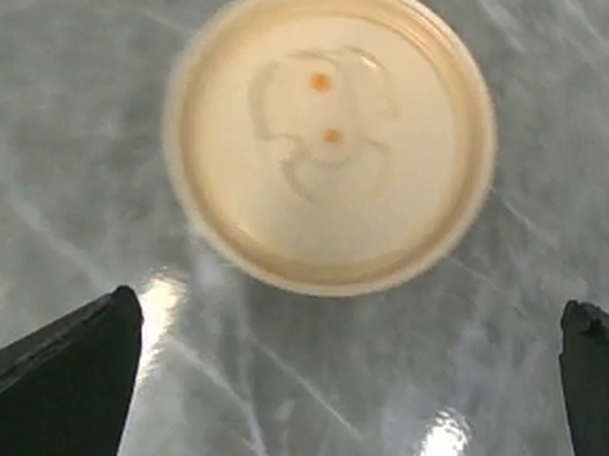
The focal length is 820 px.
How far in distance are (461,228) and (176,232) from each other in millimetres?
105

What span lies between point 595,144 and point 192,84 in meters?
0.158

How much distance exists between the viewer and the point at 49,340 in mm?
122

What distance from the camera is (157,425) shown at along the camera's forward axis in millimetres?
300

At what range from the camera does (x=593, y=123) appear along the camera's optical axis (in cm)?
31.7

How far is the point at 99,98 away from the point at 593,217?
195mm

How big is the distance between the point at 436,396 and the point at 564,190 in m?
0.095

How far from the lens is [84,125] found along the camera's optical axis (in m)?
0.309

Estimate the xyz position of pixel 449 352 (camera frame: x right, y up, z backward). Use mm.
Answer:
(55, -47, -307)

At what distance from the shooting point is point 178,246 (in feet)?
1.004

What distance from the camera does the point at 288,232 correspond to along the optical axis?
0.300 metres

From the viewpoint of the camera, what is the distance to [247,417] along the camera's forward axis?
0.302 m

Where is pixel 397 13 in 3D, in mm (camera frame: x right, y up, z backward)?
(35, 80, -302)

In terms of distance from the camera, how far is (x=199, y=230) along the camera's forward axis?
0.307 m

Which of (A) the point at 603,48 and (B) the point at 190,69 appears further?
(A) the point at 603,48

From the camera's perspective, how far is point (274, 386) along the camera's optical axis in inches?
11.93

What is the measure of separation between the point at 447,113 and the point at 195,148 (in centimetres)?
9.4

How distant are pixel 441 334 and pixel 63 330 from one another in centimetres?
20.1

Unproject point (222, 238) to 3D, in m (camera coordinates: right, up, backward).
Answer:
(-0.028, -0.004, -0.292)

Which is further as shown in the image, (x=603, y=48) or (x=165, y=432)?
(x=603, y=48)
